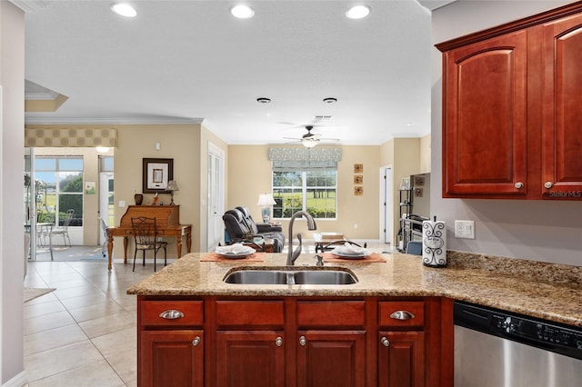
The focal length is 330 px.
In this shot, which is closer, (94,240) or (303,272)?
(303,272)

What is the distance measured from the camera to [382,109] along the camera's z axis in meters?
5.22

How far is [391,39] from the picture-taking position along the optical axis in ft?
9.43

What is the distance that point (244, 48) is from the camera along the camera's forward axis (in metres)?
3.06

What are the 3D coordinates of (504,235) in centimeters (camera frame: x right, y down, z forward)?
(126, 25, 193)

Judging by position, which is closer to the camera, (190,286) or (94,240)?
(190,286)

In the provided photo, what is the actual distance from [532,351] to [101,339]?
10.6 ft

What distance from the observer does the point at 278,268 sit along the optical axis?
2086 millimetres

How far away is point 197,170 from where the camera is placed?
233 inches

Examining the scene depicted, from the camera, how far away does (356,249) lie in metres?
2.36

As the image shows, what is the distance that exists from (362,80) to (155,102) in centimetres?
298

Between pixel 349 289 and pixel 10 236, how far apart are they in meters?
2.19

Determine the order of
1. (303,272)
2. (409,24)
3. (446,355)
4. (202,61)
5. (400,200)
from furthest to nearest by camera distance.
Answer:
(400,200) > (202,61) > (409,24) > (303,272) > (446,355)

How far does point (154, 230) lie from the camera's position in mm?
5383

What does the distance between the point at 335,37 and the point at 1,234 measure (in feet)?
9.29

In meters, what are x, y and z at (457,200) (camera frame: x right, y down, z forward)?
(1.07, 0.04, 2.10)

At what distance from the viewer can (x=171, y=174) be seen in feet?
19.3

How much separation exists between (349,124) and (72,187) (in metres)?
6.86

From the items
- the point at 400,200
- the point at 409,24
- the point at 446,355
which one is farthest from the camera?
the point at 400,200

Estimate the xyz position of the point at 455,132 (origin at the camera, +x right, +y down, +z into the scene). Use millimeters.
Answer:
(908, -340, 1811)

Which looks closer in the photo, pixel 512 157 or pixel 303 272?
pixel 512 157

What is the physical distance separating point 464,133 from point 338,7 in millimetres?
1355

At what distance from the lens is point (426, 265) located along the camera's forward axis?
212 centimetres
